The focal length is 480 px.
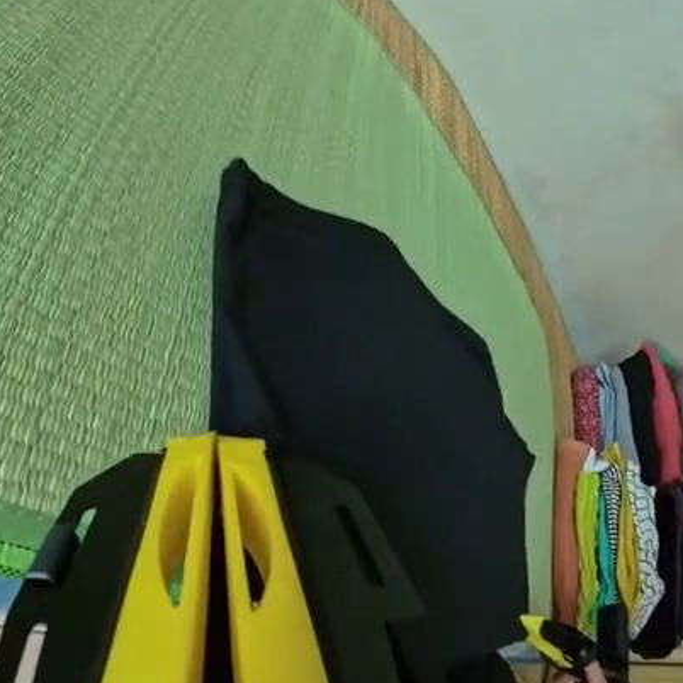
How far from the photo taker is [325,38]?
552mm

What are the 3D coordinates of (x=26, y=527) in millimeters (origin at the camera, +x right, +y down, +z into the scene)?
(-118, 67, 143)

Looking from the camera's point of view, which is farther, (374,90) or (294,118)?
(374,90)

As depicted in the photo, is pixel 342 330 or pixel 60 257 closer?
pixel 60 257

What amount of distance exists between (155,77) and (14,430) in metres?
0.25

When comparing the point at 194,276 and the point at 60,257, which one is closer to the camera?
the point at 60,257

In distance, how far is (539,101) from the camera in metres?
1.04

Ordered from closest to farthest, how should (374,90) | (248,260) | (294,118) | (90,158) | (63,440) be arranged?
(63,440) → (90,158) → (248,260) → (294,118) → (374,90)

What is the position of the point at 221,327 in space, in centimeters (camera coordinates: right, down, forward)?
(-6.6, -0.9, 26.4)

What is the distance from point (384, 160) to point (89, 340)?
0.47 meters

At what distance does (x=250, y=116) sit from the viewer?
1.191ft

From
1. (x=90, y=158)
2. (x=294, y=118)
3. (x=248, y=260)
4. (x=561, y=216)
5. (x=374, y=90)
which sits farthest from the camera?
(x=561, y=216)

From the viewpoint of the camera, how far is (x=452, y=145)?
0.89 meters

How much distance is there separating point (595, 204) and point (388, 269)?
111.6cm

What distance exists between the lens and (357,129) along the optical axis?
1.761ft

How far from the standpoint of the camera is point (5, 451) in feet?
0.48

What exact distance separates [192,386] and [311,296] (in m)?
0.13

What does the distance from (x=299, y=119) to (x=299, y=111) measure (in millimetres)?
14

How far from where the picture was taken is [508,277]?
1.00m

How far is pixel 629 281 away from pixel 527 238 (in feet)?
1.49

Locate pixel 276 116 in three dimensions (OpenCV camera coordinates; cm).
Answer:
(-4.6, -19.5, 39.6)

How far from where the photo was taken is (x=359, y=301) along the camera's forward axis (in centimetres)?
38.3

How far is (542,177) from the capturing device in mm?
1220
